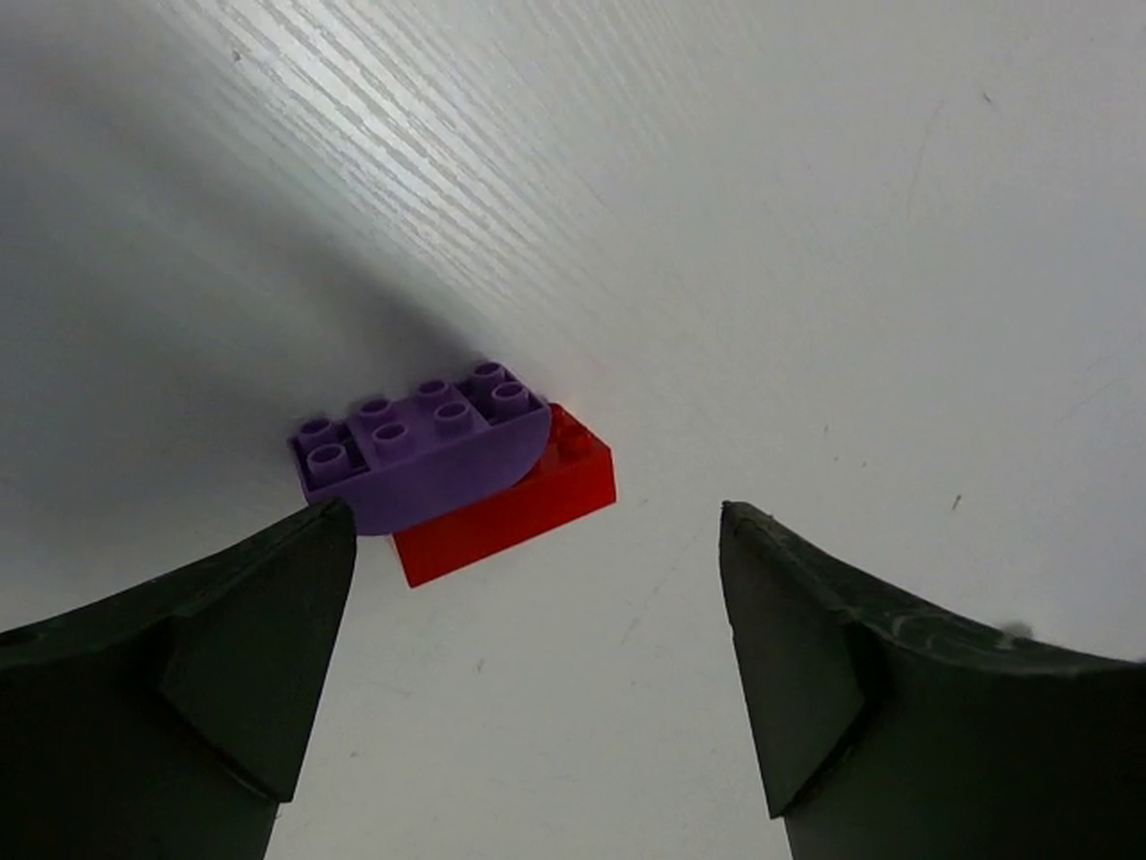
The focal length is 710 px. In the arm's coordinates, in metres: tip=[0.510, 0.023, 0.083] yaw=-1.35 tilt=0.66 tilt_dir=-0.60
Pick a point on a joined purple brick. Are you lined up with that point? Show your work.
Joined purple brick: at (407, 461)
Going straight down, the gripper lands at: (471, 452)
Error right in the picture ≈ -0.016 m
Error up in the picture ≈ 0.002 m
Picture right, in the arm's axes = (cos(yaw), sin(yaw)) = (cos(-1.35), sin(-1.35)) = (0.219, -0.976)
Picture up, in the arm's axes = (-sin(yaw), cos(yaw)) = (0.976, 0.219)
Move = error right × picture right + error up × picture up = -0.016 × (0.219, -0.976) + 0.002 × (0.976, 0.219) = (-0.002, 0.016) m
New position = tip + move = (0.510, 0.023) + (-0.002, 0.016) = (0.508, 0.039) m
Length of the move = √((-0.002)² + 0.016²) = 0.016 m
Lined up (within 0.02 m)? 0.016 < 0.02, so yes
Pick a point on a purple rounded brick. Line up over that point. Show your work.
Purple rounded brick: at (328, 464)
Going straight down, the gripper lands at: (471, 452)
Error right in the picture ≈ -0.033 m
Error up in the picture ≈ 0.002 m
Picture right, in the arm's axes = (cos(yaw), sin(yaw)) = (cos(-1.35), sin(-1.35)) = (0.219, -0.976)
Picture up, in the arm's axes = (-sin(yaw), cos(yaw)) = (0.976, 0.219)
Move = error right × picture right + error up × picture up = -0.033 × (0.219, -0.976) + 0.002 × (0.976, 0.219) = (-0.005, 0.033) m
New position = tip + move = (0.510, 0.023) + (-0.005, 0.033) = (0.505, 0.056) m
Length of the move = √((-0.005)² + 0.033²) = 0.033 m
Lined up already (within 0.02 m)? 0.033 ≥ 0.02, so no
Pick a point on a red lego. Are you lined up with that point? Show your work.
Red lego: at (570, 484)
Going straight down, the gripper lands at: (471, 452)
Error right in the picture ≈ 0.029 m
Error up in the picture ≈ -0.018 m
Picture right, in the arm's axes = (cos(yaw), sin(yaw)) = (cos(-1.35), sin(-1.35)) = (0.219, -0.976)
Picture up, in the arm's axes = (-sin(yaw), cos(yaw)) = (0.976, 0.219)
Move = error right × picture right + error up × picture up = 0.029 × (0.219, -0.976) + (-0.018) × (0.976, 0.219) = (-0.011, -0.032) m
New position = tip + move = (0.510, 0.023) + (-0.011, -0.032) = (0.499, -0.009) m
Length of the move = √((-0.011)² + (-0.032)²) = 0.034 m
Lined up (within 0.02 m)? 0.034 ≥ 0.02, so no
